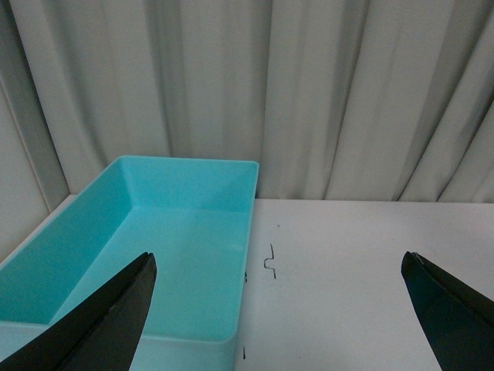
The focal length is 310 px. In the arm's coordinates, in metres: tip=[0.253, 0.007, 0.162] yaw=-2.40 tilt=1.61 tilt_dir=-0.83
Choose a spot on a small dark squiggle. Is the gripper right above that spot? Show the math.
Small dark squiggle: pixel (270, 262)
Spot straight below the gripper: below the image
Error right in the image: about 0.031 m
Error up in the image: about 0.271 m
Image right, in the arm's axes = (cos(yaw), sin(yaw)) = (cos(-2.40), sin(-2.40)) = (-0.737, -0.675)
Image up, in the arm's axes = (-sin(yaw), cos(yaw)) = (0.675, -0.737)
Move = error right * image right + error up * image up = 0.031 * (-0.737, -0.675) + 0.271 * (0.675, -0.737) = (0.160, -0.221) m
Target = tip + move = (0.253, 0.007) + (0.160, -0.221) = (0.413, -0.214) m
Length of the move = sqrt(0.160^2 + (-0.221)^2) = 0.273 m
Lined up (within 0.02 m)? 0.273 >= 0.02, so no
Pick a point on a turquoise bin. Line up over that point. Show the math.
Turquoise bin: pixel (194, 165)
Spot straight below the gripper: below the image
Error right in the image: about -0.093 m
Error up in the image: about 0.387 m
Image right, in the arm's axes = (cos(yaw), sin(yaw)) = (cos(-2.40), sin(-2.40)) = (-0.737, -0.675)
Image up, in the arm's axes = (-sin(yaw), cos(yaw)) = (0.675, -0.737)
Move = error right * image right + error up * image up = -0.093 * (-0.737, -0.675) + 0.387 * (0.675, -0.737) = (0.330, -0.222) m
Target = tip + move = (0.253, 0.007) + (0.330, -0.222) = (0.583, -0.215) m
Length of the move = sqrt(0.330^2 + (-0.222)^2) = 0.398 m
Lined up to begin with (within 0.02 m)? 0.398 >= 0.02, so no
